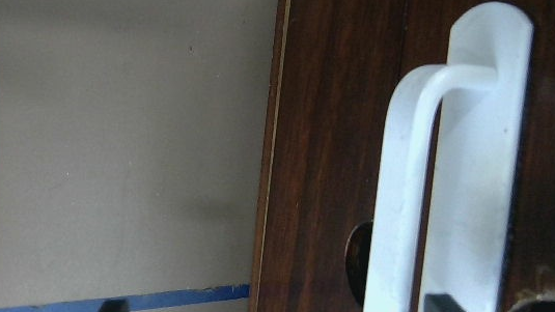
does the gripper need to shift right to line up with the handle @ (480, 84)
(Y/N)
Y
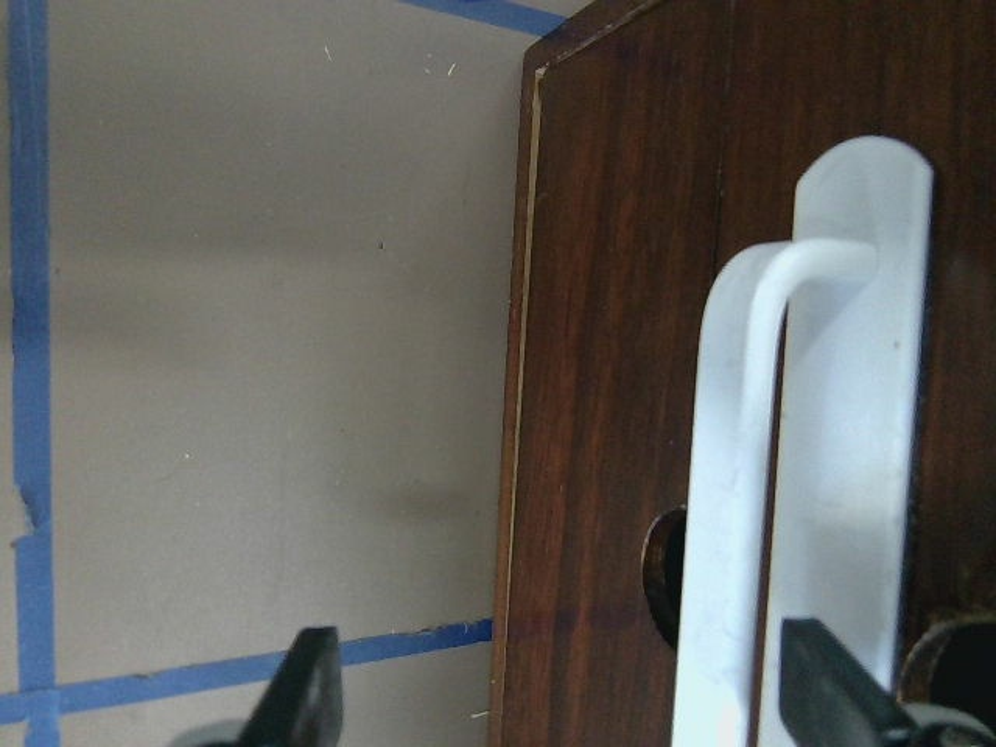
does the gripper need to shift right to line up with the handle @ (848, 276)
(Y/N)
Y
